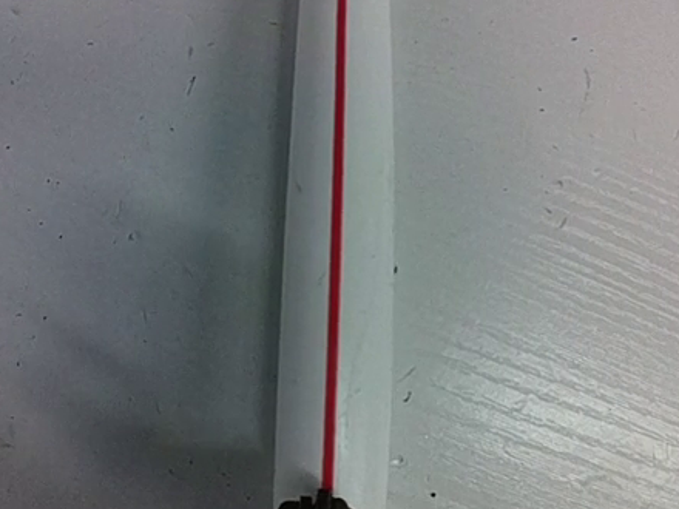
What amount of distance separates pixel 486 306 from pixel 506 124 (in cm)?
5.0

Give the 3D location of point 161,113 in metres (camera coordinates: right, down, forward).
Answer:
(-0.052, -0.042, 0.145)

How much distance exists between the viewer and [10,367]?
13.2cm

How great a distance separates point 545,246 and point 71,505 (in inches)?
5.78

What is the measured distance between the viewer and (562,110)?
0.448ft

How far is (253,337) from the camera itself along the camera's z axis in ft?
0.425

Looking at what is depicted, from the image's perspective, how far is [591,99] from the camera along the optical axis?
13.7cm

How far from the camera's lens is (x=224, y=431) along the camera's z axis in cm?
12.5

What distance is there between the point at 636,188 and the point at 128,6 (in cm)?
17.0

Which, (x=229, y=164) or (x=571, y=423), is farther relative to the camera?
(x=229, y=164)

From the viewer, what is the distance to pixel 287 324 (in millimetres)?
129

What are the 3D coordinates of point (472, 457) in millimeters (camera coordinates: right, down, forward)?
(33, 49, 119)

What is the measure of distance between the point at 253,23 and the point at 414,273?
90 millimetres

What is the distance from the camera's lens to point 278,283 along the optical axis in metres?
0.132

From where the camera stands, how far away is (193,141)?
14.2 centimetres

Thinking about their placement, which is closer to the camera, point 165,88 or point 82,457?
point 82,457

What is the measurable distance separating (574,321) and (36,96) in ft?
0.584

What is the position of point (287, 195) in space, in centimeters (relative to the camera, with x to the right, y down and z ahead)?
(-1.4, -1.6, 13.7)

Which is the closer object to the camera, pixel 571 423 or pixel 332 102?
pixel 571 423

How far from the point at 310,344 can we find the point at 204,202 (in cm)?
4.8

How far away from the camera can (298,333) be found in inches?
5.06
